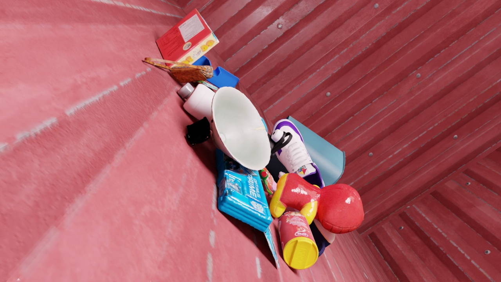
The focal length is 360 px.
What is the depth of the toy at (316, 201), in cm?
84.1
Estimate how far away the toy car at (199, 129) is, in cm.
67.3
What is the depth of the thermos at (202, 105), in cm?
78.9
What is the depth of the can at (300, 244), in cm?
73.0
